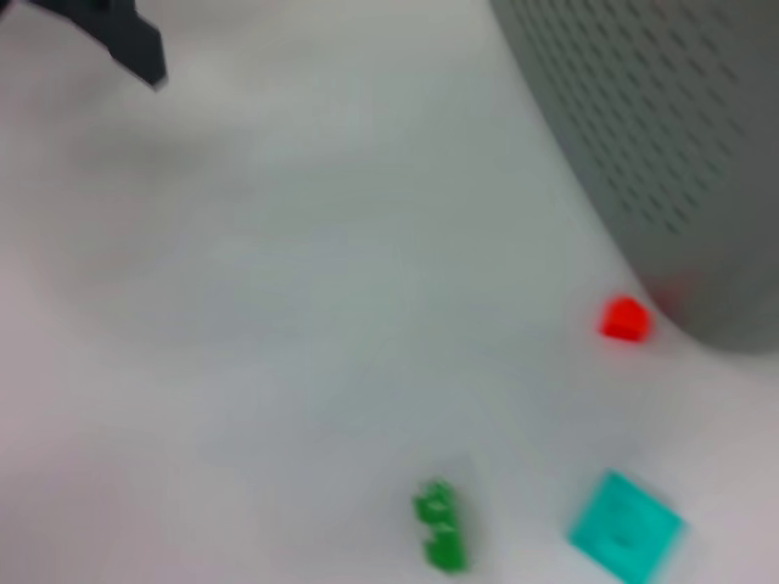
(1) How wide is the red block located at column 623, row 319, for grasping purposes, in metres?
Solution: 0.021 metres
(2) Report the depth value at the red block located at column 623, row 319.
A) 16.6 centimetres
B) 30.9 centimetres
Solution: B) 30.9 centimetres
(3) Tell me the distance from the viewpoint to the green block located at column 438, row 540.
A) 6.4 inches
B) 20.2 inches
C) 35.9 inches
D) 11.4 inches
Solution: D) 11.4 inches
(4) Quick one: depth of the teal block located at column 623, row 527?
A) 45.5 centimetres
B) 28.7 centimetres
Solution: B) 28.7 centimetres
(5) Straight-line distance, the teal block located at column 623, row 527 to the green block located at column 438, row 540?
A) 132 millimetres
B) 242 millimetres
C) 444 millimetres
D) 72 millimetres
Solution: D) 72 millimetres
